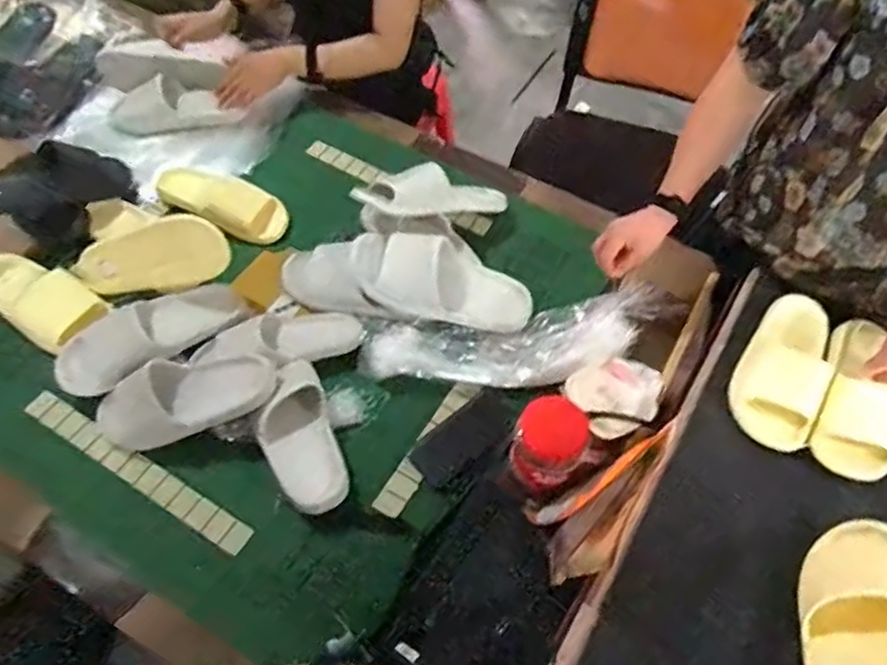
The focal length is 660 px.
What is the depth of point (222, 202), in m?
1.163
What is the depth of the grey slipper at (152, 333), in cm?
101.2
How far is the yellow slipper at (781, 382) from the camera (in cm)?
91.1
